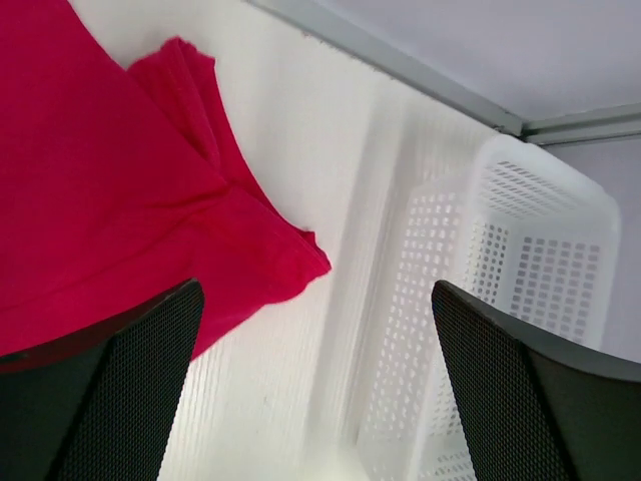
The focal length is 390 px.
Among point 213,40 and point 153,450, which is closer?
point 153,450

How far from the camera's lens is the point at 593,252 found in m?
0.432

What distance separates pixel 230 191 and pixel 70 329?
5.53 inches

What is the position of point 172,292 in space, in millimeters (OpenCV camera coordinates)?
(-48, 17, 127)

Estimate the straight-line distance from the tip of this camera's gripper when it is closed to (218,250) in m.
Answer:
0.167

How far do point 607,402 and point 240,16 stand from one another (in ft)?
1.070

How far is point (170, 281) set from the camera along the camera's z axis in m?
0.285

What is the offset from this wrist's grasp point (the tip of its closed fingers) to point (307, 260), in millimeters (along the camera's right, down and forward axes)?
(-9, -1, 176)

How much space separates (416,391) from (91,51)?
325mm

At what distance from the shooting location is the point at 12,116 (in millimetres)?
233

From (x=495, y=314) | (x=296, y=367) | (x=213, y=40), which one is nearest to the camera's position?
(x=495, y=314)

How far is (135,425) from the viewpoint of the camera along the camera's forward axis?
96mm

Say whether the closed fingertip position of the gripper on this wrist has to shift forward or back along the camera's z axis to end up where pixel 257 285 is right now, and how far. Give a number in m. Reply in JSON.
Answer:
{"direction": "forward", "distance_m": 0.160}

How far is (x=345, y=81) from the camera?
34.8 centimetres

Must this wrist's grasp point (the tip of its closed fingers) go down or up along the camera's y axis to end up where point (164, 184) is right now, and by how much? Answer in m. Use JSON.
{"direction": "up", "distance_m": 0.056}

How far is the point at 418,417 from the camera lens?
0.283 metres

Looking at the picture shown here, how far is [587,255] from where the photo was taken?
437mm

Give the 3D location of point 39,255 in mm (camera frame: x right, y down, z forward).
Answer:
(-178, 9, 244)

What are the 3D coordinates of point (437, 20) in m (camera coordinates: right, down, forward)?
(0.097, -0.185, 0.328)

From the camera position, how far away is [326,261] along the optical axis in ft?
1.113

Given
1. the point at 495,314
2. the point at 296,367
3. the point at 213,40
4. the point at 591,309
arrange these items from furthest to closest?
the point at 591,309
the point at 296,367
the point at 213,40
the point at 495,314

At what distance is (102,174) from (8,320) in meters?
0.105

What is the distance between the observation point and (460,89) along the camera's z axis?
0.438 m

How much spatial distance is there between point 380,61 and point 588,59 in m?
0.181

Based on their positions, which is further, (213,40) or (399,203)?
(399,203)

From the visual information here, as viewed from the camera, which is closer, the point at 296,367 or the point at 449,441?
the point at 296,367

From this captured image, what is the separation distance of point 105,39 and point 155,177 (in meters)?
0.094
